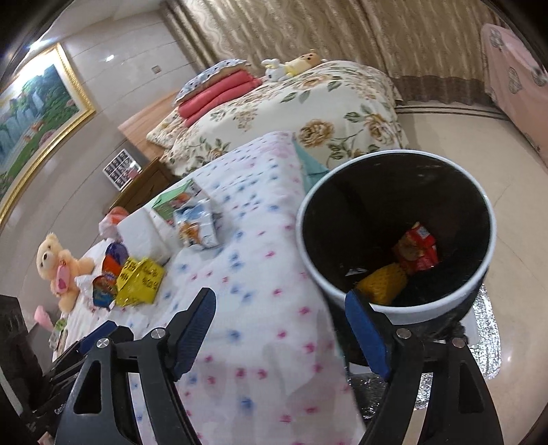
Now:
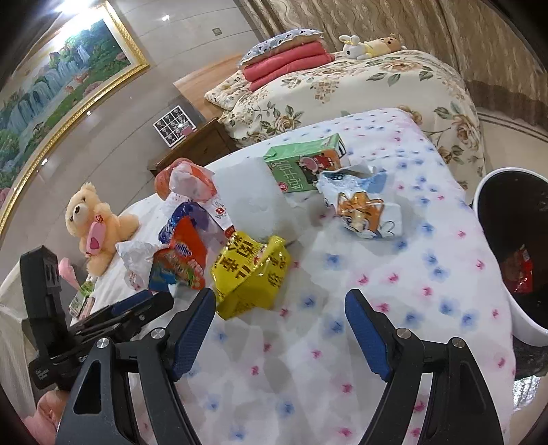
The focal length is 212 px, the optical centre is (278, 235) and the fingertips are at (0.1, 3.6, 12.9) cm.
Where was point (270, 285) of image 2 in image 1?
[146, 287]
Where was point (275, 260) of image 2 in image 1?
[148, 271]
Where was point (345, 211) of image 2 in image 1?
[180, 235]
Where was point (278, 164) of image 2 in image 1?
[161, 207]
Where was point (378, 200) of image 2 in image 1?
[195, 223]
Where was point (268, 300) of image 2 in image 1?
[149, 298]
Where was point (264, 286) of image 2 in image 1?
[142, 288]
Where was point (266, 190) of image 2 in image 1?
[147, 228]
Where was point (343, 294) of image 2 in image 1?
[183, 288]
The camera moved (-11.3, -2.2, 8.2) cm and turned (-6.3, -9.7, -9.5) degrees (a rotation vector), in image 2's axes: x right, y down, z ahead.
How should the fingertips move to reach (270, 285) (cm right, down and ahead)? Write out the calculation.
Same point in image 1: (146, 287)
Lens distortion: too large to triangulate
Depth ≈ 14.3 cm
Right of the camera = (x − centre x) × depth / focal length = (270 − 278) × 14.3 / 212 = -0.5 cm
Down from the camera = (y − centre y) × depth / focal length = (285 − 235) × 14.3 / 212 = 3.4 cm
From the fingertips = (right, down, depth) − fingertips = (-0.5, 3.4, 14.3) − (0.1, 3.6, 12.9) = (-0.6, -0.2, 1.4) cm
Would closing now pinch that exact spot? maybe
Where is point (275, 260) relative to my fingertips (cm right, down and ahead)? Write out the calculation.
Same point in image 1: (148, 271)
Lens distortion: too large to triangulate
Depth ≈ 14.6 cm
Right of the camera = (x − centre x) × depth / focal length = (275 − 278) × 14.6 / 212 = -0.2 cm
Down from the camera = (y − centre y) × depth / focal length = (260 − 235) × 14.6 / 212 = 1.7 cm
From the fingertips = (right, down, depth) − fingertips = (-0.2, 1.7, 14.6) − (0.1, 3.6, 12.9) = (-0.3, -1.9, 1.7) cm
Would closing now pinch that exact spot? no
